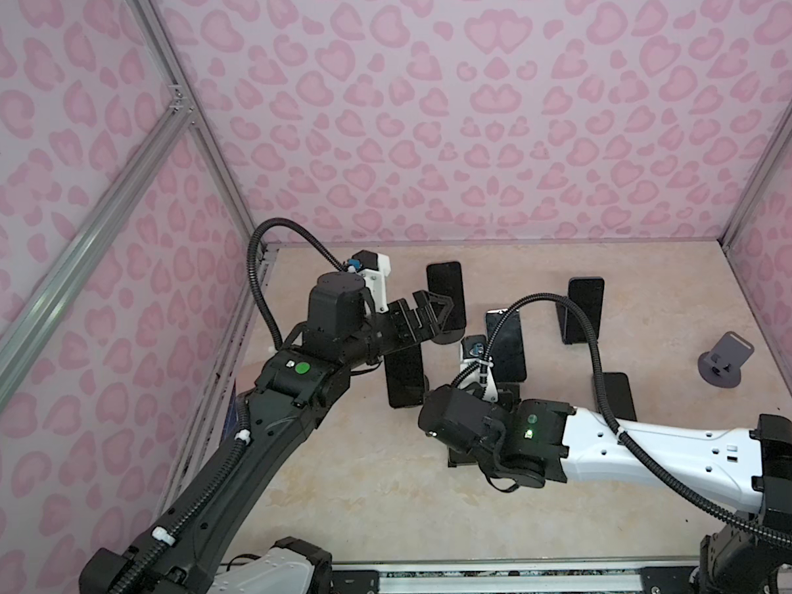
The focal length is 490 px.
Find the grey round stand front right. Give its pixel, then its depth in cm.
(721, 366), 95.7 cm
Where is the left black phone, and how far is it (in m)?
(404, 372), 0.909 m
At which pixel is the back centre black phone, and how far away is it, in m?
(445, 277), 0.972 m
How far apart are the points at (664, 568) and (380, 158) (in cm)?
93.1
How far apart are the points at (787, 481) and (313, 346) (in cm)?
48.7
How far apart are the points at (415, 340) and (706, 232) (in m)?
0.933
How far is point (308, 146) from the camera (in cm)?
104.8
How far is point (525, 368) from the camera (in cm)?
96.1
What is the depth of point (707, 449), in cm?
45.6
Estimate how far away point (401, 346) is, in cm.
67.1
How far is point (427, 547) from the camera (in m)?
0.805
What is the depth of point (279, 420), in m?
0.491
